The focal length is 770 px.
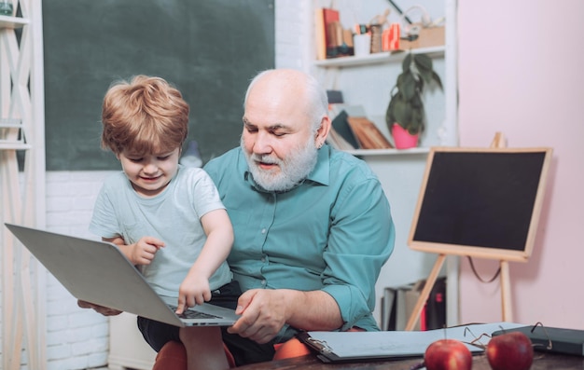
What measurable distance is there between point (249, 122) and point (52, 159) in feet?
6.83

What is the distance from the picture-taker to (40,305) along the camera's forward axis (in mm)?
3633

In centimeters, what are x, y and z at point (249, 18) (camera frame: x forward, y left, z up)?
(463, 25, 100)

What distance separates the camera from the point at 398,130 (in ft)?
14.4

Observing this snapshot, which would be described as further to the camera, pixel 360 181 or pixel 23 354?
pixel 23 354

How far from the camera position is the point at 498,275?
12.0 feet

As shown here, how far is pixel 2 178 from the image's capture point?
359 cm

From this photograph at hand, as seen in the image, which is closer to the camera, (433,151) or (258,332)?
(258,332)

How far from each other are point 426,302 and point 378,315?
586mm

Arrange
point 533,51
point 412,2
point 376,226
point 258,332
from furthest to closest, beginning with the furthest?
1. point 412,2
2. point 533,51
3. point 376,226
4. point 258,332

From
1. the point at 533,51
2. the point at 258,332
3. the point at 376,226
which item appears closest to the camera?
the point at 258,332

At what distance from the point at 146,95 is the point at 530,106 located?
224 cm

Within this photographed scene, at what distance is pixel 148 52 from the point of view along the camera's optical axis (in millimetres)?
4152

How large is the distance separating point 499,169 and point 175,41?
1905 millimetres

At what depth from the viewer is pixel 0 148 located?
3416 mm

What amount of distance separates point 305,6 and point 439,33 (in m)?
1.05

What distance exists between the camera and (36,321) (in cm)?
363

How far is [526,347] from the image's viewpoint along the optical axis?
1.23m

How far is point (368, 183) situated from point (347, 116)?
2.62 metres

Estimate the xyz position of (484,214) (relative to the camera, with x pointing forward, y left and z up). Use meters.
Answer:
(3.44, -0.86, -0.13)

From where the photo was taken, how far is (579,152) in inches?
133

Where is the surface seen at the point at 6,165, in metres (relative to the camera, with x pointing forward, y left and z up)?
(3.58, 1.32, 0.09)
